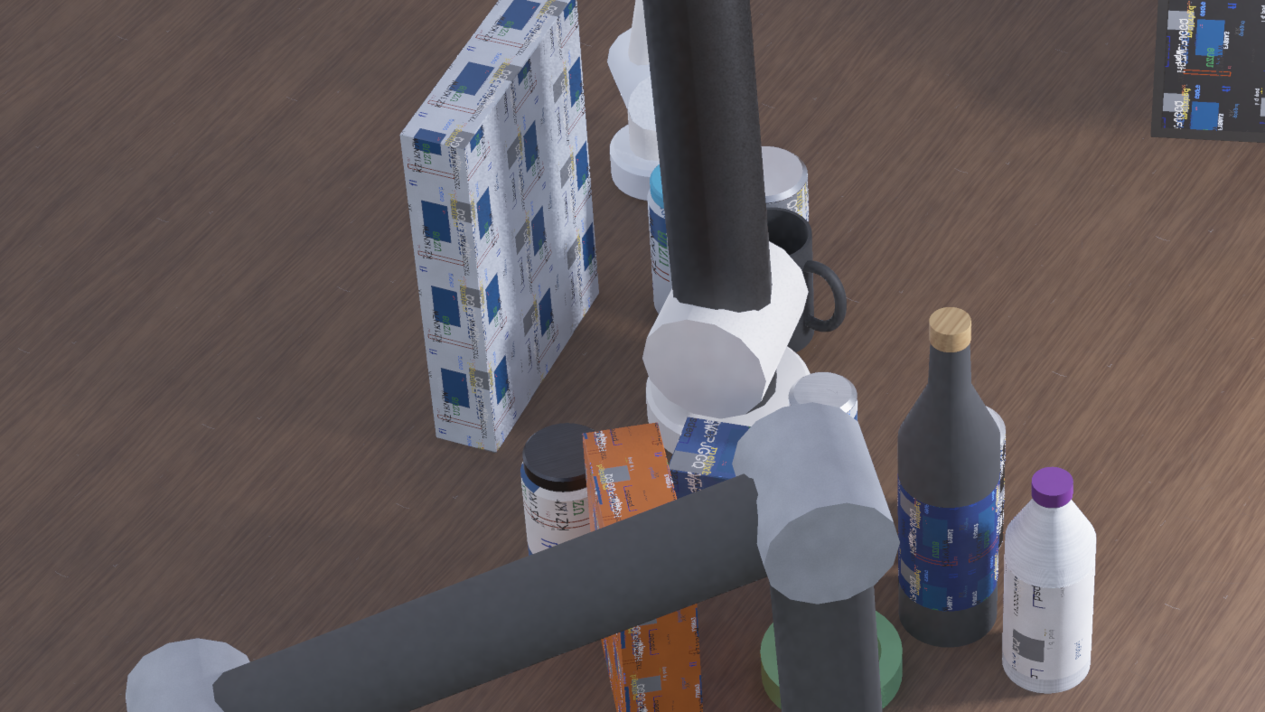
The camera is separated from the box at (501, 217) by 2.89 m.
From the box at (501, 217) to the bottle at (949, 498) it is 0.44 m.
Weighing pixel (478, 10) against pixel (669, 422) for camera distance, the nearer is pixel (669, 422).
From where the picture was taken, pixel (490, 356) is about 2.93 m away.
